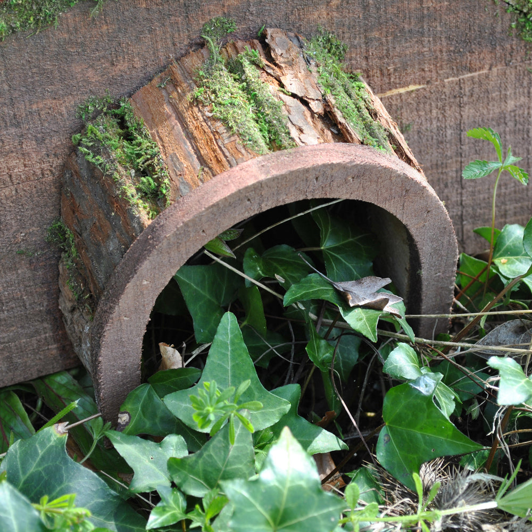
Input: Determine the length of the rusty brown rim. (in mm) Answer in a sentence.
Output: The object referred to as the rusty brown rim is roughly 176 mm long.
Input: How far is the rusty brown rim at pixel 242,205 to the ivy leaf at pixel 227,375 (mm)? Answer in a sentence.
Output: The distance from the rusty brown rim at pixel 242,205 to the ivy leaf at pixel 227,375 is 85 mm.
